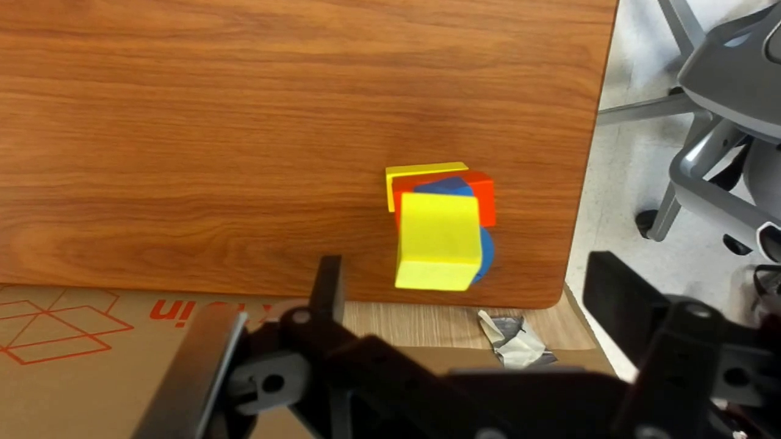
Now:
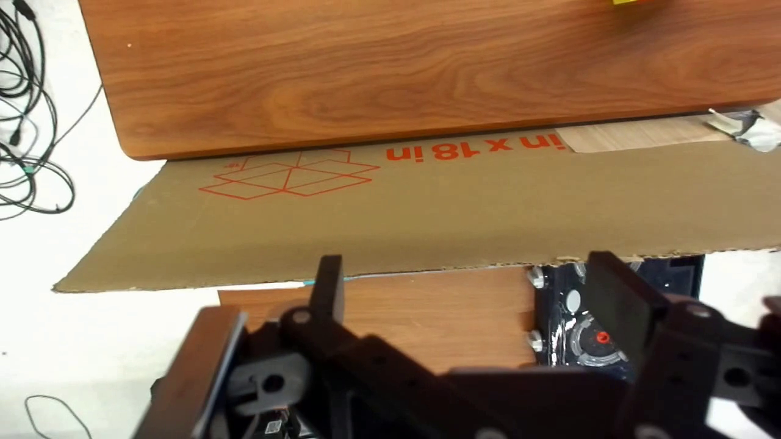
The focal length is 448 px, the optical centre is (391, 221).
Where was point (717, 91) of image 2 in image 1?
[489, 294]
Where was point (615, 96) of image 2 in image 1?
[389, 285]
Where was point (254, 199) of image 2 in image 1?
out of view
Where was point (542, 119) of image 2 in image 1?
hidden
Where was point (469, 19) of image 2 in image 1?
[240, 193]
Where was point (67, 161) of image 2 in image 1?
out of view
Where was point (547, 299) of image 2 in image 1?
out of view
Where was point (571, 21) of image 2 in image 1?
[345, 210]
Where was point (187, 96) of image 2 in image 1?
out of view
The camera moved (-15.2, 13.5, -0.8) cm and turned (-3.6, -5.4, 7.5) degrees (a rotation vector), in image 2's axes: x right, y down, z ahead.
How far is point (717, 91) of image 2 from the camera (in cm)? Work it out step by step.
Same point in image 1: (489, 294)
Lens distortion: small
Corrected for the turn = (489, 294) rotated by (3.6, 5.4, -7.5) degrees = (540, 251)
Parallax in x = 540 − 717 = -177 px
Pixels from centre = 540 − 391 = 149 px
Depth = (focal length × move right − pixels from centre × move ahead) / parallax = (448 × (-15.2) − 149 × (-0.8)) / (-177) = (-6809.6 − (-119.2)) / (-177) = -6690.4 / (-177) = 37.8 cm
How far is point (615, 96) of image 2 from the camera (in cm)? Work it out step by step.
Same point in image 1: (389, 285)
Lens distortion: small
Corrected for the turn = (389, 285) rotated by (3.6, 5.4, -7.5) degrees = (438, 254)
Parallax in x = 438 − 615 = -177 px
Pixels from centre = 438 − 391 = 47 px
Depth = (focal length × move right − pixels from centre × move ahead) / parallax = (448 × (-15.2) − 47 × (-0.8)) / (-177) = (-6809.6 − (-37.6)) / (-177) = -6772 / (-177) = 38.3 cm
